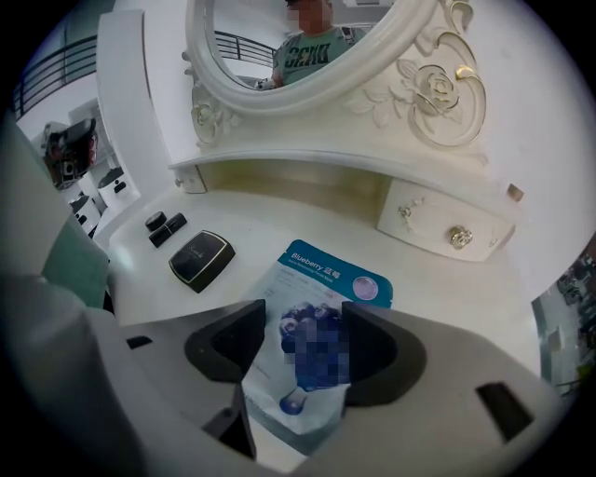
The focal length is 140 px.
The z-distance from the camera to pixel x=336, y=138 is 8.4 in.
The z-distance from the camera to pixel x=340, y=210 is 8.4 in.
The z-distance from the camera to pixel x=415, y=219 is 5.0 in.
